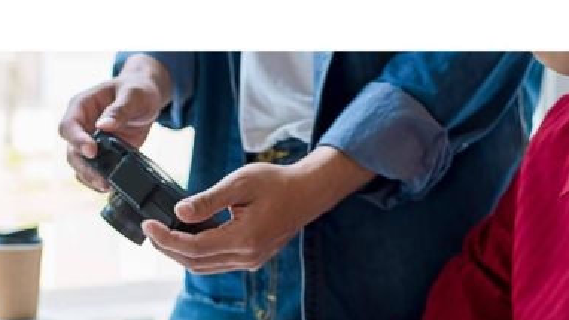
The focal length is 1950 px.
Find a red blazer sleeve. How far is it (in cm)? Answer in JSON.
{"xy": [471, 311], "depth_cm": 162.2}
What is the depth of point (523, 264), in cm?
156.9
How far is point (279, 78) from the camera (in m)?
1.801
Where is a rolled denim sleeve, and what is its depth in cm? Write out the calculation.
Location: (426, 113)
Edge pixels: (350, 157), (531, 57)
Size in pixels = sqrt((531 - 350)^2 + (157 - 57)^2) = 207 px
True size ≈ 17.9 cm
Distance = focal length * true size / size in pixels = 1950 * 17.9 / 207 = 168.6 cm
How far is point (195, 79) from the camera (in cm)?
188.2
